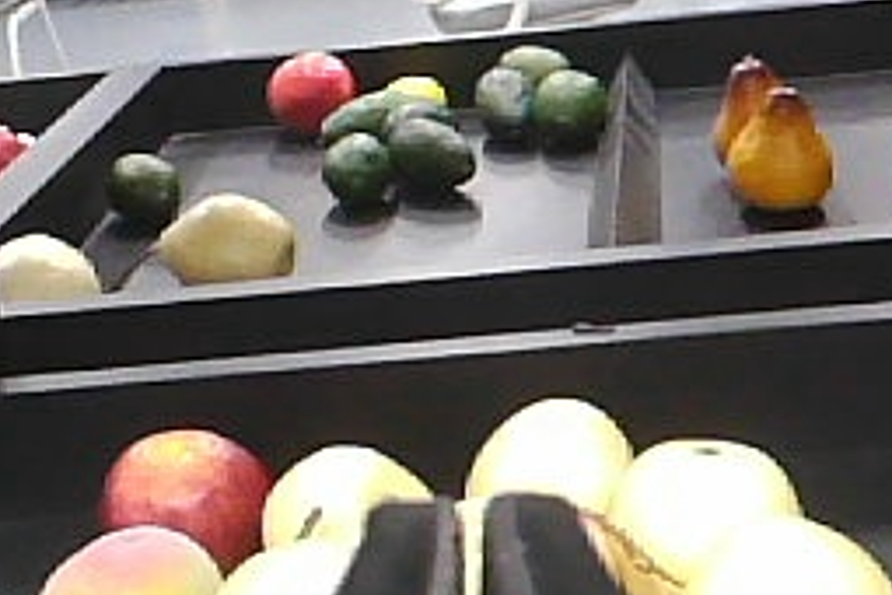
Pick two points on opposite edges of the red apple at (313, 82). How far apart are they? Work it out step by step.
Physical size: about 7.7 cm
Edges: (275, 118), (337, 61)
Size in pixels = sqrt((337 - 275)^2 + (118 - 61)^2) = 84 px
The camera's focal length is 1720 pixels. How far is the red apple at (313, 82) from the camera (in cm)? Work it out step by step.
Distance = focal length * physical size / size in pixels = 1720 * 7.7 / 84 = 157.7 cm
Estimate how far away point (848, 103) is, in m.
1.52
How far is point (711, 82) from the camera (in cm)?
162.6
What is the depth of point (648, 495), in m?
0.69
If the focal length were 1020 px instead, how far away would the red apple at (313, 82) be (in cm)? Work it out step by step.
Distance = focal length * physical size / size in pixels = 1020 * 7.7 / 84 = 93.5 cm
